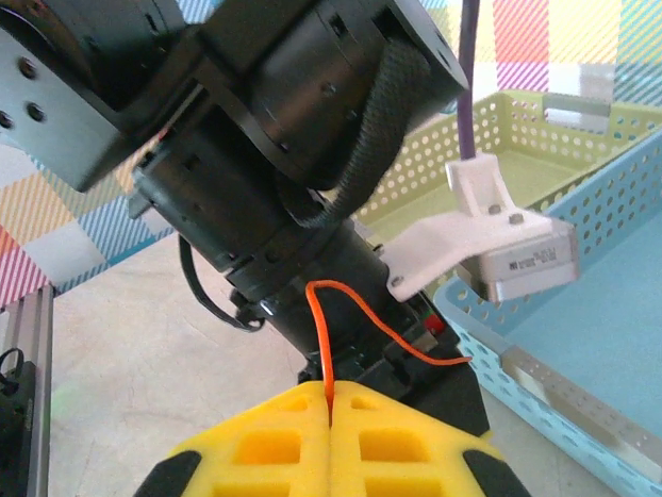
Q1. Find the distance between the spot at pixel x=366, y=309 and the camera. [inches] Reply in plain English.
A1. 6.2 inches, roughly.

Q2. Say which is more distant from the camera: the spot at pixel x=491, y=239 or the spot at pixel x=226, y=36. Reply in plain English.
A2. Farther: the spot at pixel x=491, y=239

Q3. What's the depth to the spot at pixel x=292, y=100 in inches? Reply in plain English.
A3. Looks like 4.7 inches.

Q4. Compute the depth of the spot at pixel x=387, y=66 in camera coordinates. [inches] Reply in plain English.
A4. Somewhere near 4.2 inches.

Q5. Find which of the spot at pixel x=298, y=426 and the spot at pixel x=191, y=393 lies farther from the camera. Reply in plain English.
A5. The spot at pixel x=191, y=393 is further away.

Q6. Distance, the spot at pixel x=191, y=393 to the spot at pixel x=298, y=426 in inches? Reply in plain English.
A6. Just about 13.9 inches.

